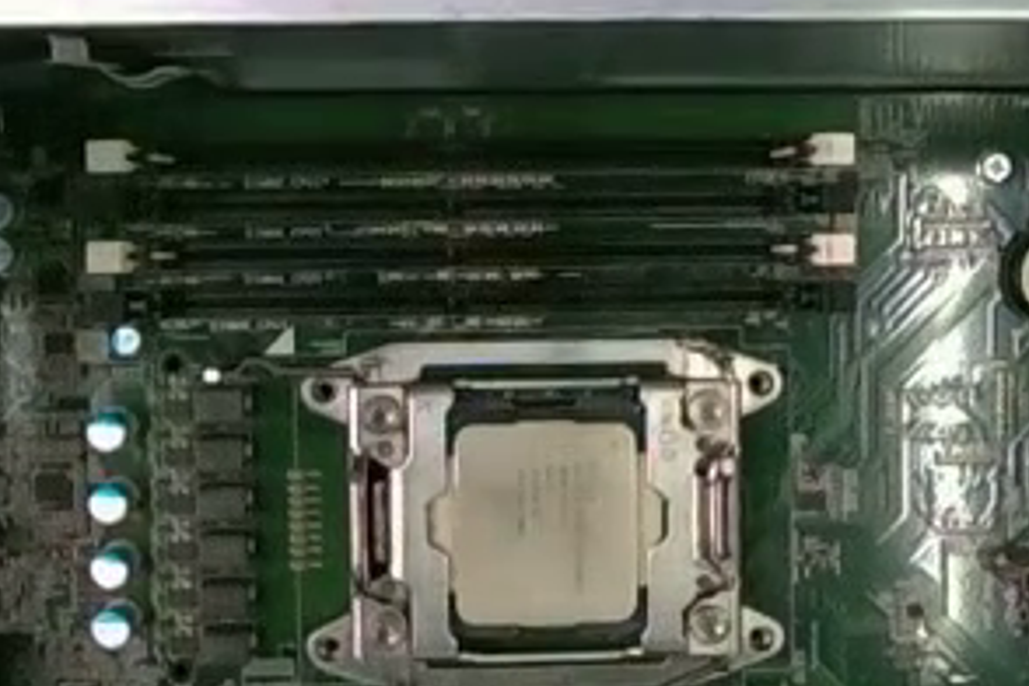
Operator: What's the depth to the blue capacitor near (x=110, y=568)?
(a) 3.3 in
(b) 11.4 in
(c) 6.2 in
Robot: (b) 11.4 in
